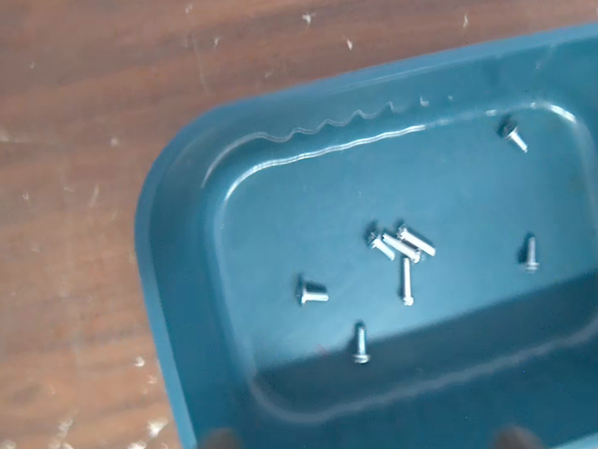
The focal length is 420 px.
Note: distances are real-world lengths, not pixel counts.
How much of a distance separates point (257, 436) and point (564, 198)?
0.670 ft

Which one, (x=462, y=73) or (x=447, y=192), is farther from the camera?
(x=447, y=192)

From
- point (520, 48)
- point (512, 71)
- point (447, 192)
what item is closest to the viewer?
point (520, 48)

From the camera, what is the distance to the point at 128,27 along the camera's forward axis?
0.757 ft

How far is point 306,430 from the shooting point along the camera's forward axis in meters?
0.224

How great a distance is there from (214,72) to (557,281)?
8.68 inches

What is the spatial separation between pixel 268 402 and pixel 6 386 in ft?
0.436

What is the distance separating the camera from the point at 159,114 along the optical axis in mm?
232

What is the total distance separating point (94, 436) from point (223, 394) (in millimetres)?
79

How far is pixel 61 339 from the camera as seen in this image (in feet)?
0.781

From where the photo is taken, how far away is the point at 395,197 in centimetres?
22.4

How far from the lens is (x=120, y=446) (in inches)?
9.40

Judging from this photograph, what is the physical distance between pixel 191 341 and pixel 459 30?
20.5 cm

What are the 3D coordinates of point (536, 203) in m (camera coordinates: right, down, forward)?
(0.136, -0.011, 0.221)

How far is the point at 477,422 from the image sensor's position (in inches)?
7.66

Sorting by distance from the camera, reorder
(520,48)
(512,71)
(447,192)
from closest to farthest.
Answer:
(520,48) < (512,71) < (447,192)

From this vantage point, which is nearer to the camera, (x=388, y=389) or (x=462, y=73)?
(x=462, y=73)

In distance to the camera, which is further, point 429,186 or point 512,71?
point 429,186

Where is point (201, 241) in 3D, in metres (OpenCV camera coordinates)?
(-0.048, 0.008, 0.227)

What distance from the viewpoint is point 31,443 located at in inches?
9.46

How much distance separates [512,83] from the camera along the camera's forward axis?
0.197 meters

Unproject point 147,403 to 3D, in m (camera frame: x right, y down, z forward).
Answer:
(-0.077, 0.088, 0.238)

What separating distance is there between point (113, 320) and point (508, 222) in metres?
0.220
